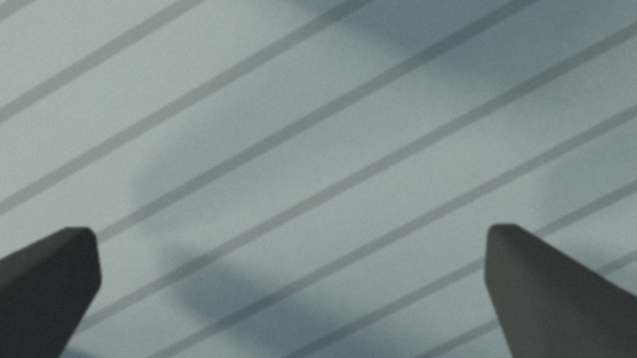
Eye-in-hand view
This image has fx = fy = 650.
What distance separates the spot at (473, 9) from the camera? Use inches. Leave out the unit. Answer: 5.0
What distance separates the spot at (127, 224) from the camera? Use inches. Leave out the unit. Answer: 5.7
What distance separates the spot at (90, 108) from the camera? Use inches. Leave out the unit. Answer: 5.4
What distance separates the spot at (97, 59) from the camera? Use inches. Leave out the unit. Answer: 5.2
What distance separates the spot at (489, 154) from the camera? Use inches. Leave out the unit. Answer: 5.5
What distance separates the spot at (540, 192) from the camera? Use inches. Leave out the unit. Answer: 5.6
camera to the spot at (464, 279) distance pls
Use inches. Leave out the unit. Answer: 5.9
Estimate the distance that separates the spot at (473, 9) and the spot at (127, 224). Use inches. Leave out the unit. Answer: 3.4
